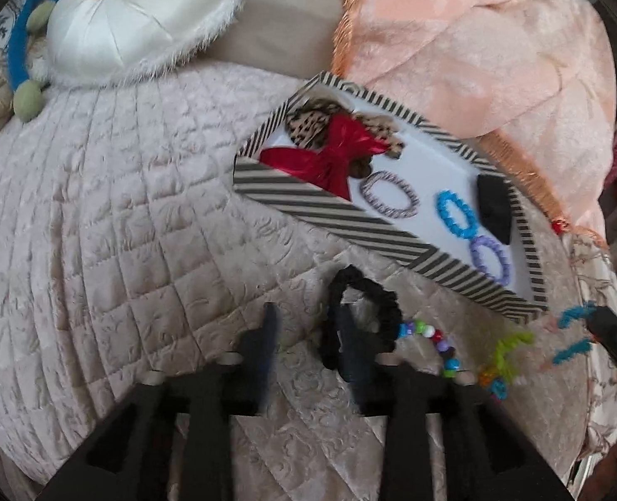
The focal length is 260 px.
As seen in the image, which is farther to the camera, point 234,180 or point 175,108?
point 175,108

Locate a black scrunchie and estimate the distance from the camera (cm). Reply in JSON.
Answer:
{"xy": [376, 311], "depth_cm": 16.5}

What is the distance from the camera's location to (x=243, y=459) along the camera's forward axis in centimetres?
9.6

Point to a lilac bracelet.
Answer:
[389,193]

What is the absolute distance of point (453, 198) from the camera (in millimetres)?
261

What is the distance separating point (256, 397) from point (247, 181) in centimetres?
14.1

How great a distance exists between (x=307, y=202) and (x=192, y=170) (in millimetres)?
103

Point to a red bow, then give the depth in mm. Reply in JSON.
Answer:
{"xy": [334, 153], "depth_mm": 190}

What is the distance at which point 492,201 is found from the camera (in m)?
0.257

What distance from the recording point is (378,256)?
0.630 ft

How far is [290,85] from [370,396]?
0.397 metres

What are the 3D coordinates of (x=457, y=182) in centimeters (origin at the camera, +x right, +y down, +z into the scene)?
(19.8, -9.0, 29.2)

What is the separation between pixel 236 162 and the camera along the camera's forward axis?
0.159 metres

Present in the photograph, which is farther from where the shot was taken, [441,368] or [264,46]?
[264,46]

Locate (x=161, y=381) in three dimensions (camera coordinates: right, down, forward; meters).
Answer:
(-0.048, 0.042, 0.066)

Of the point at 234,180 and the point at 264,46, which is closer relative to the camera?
the point at 234,180

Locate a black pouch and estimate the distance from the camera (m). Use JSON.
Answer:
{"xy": [495, 205], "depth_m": 0.252}

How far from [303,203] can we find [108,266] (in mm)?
140

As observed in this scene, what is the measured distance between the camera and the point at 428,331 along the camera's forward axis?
162 mm

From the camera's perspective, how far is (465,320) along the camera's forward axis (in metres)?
0.187

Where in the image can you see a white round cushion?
[134, 24]

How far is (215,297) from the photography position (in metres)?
0.143

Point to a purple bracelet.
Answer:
(491, 259)
